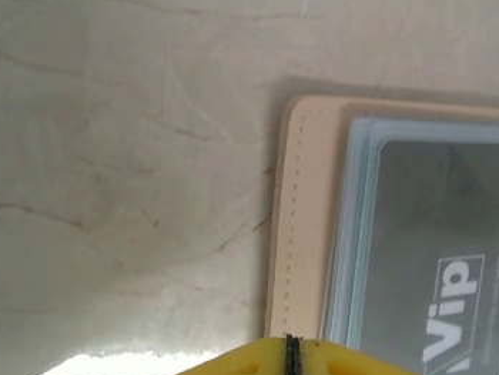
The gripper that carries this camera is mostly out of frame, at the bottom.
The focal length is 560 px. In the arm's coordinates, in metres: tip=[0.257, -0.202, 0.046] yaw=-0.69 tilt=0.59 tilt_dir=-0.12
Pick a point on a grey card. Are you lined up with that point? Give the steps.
Grey card: at (455, 255)
Going straight down, the gripper lands at: (225, 306)
Error right in the picture ≈ 0.056 m
Error up in the picture ≈ 0.004 m
Picture right, in the arm's axes = (cos(yaw), sin(yaw)) = (cos(-0.69), sin(-0.69)) = (0.771, -0.637)
Picture up, in the arm's axes = (-sin(yaw), cos(yaw)) = (0.637, 0.771)
Move = error right * picture right + error up * picture up = 0.056 * (0.771, -0.637) + 0.004 * (0.637, 0.771) = (0.046, -0.033) m
Goal = tip + move = (0.257, -0.202) + (0.046, -0.033) = (0.303, -0.235) m
Distance to move = sqrt(0.046^2 + (-0.033)^2) = 0.057 m
Lined up (within 0.02 m)? 0.057 >= 0.02, so no
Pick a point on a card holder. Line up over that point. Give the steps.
Card holder: at (301, 227)
Going straight down, the gripper lands at: (225, 306)
Error right in the picture ≈ 0.017 m
Error up in the picture ≈ 0.015 m
Picture right, in the arm's axes = (cos(yaw), sin(yaw)) = (cos(-0.69), sin(-0.69)) = (0.771, -0.637)
Picture up, in the arm's axes = (-sin(yaw), cos(yaw)) = (0.637, 0.771)
Move = error right * picture right + error up * picture up = 0.017 * (0.771, -0.637) + 0.015 * (0.637, 0.771) = (0.023, 0.001) m
Goal = tip + move = (0.257, -0.202) + (0.023, 0.001) = (0.280, -0.201) m
Distance to move = sqrt(0.023^2 + 0.001^2) = 0.023 m
Lined up already (within 0.02 m)? 0.023 >= 0.02, so no
